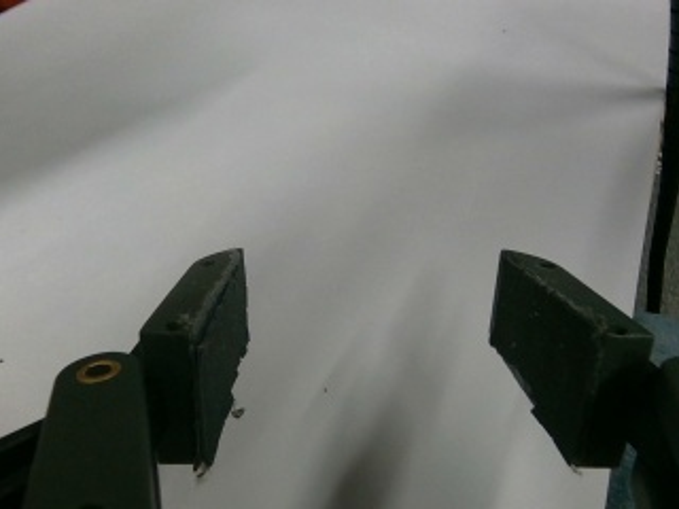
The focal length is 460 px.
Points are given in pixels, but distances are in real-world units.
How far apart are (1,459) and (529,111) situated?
247 millimetres

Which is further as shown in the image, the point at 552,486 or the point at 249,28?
the point at 249,28

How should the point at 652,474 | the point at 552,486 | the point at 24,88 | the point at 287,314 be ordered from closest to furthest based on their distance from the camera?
the point at 652,474 → the point at 552,486 → the point at 287,314 → the point at 24,88

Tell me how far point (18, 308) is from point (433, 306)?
14.4 centimetres

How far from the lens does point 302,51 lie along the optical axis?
0.26 m

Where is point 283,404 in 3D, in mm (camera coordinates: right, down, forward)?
(-17, 46, 142)

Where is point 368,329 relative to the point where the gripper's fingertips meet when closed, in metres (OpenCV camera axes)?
(0.002, 0.018, 0.045)

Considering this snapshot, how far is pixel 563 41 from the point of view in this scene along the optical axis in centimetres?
27.7

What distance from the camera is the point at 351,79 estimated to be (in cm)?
24.2

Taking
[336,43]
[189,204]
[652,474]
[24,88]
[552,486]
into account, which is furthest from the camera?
[336,43]

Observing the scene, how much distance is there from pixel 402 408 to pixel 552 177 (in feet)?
0.43

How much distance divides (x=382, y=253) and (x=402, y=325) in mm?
31

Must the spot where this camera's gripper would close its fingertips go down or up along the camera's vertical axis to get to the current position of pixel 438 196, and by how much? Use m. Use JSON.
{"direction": "up", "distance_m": 0.032}

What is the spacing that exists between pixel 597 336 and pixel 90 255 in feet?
0.54

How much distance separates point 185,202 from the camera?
187mm

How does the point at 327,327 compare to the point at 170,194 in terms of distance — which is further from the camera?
the point at 170,194

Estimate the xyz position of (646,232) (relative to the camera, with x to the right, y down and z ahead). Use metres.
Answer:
(0.130, -0.009, 0.196)

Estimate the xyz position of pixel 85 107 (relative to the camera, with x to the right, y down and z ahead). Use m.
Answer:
(-0.122, -0.071, 0.218)

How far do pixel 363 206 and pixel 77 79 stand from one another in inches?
6.42

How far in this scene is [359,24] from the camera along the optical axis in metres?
0.28

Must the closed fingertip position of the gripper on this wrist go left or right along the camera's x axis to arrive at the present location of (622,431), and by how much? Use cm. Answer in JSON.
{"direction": "right", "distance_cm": 3.8}

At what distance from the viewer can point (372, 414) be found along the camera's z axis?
0.14m

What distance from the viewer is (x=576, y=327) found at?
0.252 feet

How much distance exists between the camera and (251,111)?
22.3 centimetres

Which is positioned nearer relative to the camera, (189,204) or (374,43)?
(189,204)

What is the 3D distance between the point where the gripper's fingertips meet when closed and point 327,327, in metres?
0.05

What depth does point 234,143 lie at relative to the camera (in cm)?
20.9
